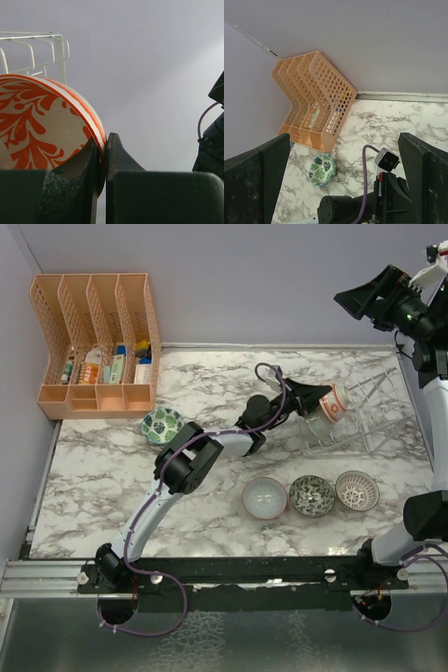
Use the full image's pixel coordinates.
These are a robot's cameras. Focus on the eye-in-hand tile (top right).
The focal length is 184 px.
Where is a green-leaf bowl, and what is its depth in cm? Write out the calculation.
Position in the image: (322, 169)
Opposite edges: (322, 153), (322, 184)
Apparent span = 184 - 153 = 31 px
True span ~ 11.9 cm
Depth = focal length * true span / apparent span = 184 * 11.9 / 31 = 70.6 cm
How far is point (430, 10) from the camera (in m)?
0.382
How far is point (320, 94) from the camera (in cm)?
79.6
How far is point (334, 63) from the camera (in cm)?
73.7
